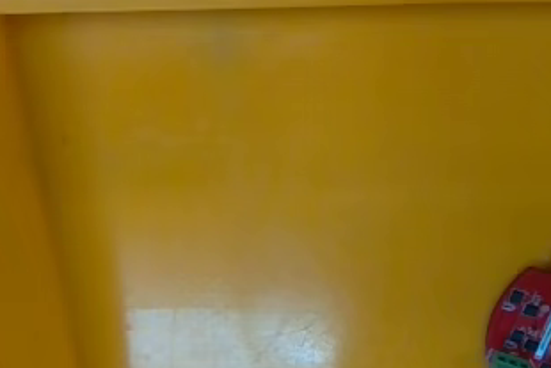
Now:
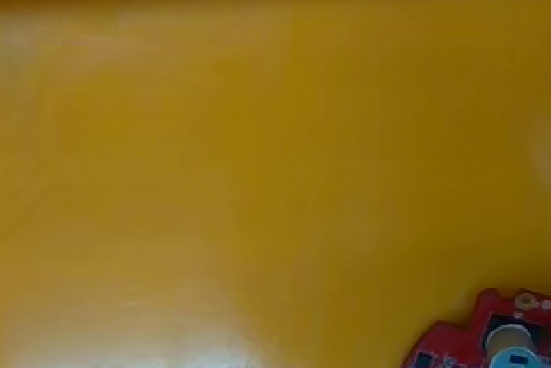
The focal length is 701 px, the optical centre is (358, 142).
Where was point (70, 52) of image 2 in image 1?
[270, 47]
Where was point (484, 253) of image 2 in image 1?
out of view
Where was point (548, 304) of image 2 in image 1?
out of view
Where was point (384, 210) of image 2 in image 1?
[496, 178]
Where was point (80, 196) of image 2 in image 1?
[265, 156]
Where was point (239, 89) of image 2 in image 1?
[394, 80]
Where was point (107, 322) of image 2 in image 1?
[274, 255]
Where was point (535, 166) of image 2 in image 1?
out of view
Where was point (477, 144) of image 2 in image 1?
out of view
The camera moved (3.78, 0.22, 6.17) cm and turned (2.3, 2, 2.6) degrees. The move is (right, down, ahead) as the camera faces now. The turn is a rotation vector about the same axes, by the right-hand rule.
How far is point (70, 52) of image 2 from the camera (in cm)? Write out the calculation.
Match in image 1: (270, 47)
Lens distortion: small
Corrected for the turn = (270, 47) rotated by (-2.3, -2, -2.6) degrees = (242, 80)
Shift in x = 242 - 70 = 172 px
Pixels from centre = 242 - 358 = -116 px
Depth = (focal length × move right - pixels from centre × move ahead) / shift = (701 × 3.78 - (-116) × 6.17) / 172 = (2649.78 - (-715.72)) / 172 = 3365.5 / 172 = 19.6 cm
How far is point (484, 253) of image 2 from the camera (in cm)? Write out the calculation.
Match in image 1: out of view, so can't triangulate
Estimated depth ≈ 22.3 cm
